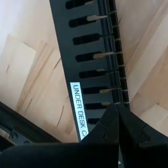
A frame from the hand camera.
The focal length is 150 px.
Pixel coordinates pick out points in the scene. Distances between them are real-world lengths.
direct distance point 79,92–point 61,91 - 5 cm
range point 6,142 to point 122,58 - 21 cm
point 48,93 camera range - 21 cm
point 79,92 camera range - 15 cm
